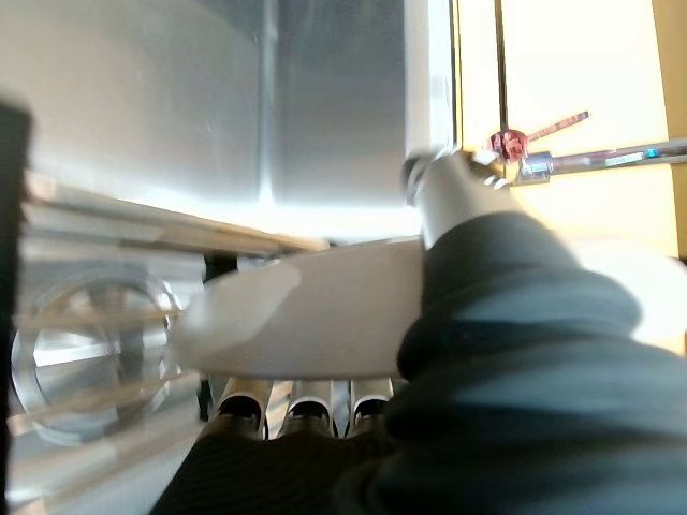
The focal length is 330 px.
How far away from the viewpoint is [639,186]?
0.394 m

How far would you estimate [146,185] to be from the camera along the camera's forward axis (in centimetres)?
30.8

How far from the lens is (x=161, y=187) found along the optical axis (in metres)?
0.320

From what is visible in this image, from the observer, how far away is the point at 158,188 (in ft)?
1.037

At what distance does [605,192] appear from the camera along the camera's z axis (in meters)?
0.407

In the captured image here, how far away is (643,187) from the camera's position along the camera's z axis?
0.392m

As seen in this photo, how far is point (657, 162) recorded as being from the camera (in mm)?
388
